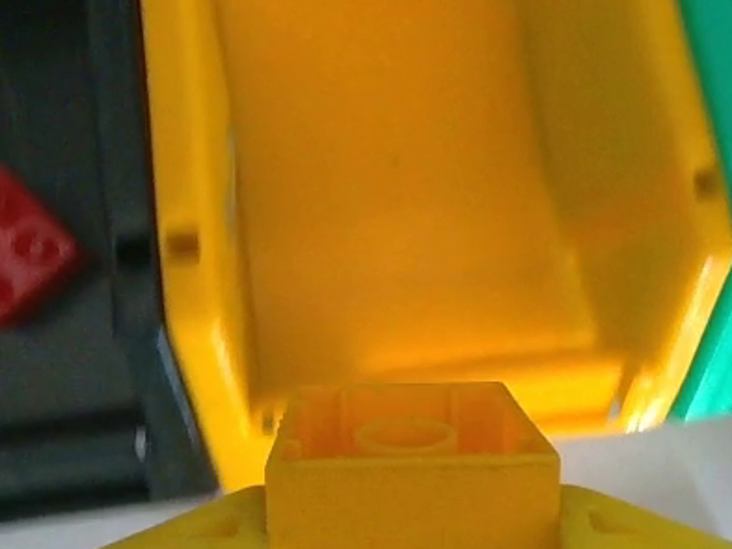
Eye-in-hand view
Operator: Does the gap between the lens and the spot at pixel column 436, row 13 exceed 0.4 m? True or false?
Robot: false
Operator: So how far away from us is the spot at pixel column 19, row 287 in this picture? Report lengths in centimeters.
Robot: approx. 20.0 cm
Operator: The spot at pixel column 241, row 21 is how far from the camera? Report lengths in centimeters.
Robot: approx. 23.2 cm
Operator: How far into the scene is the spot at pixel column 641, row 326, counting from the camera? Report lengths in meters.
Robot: approx. 0.187 m
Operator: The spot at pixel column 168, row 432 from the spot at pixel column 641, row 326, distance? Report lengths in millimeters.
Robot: approx. 119 mm
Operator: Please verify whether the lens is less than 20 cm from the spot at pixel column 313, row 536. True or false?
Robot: true
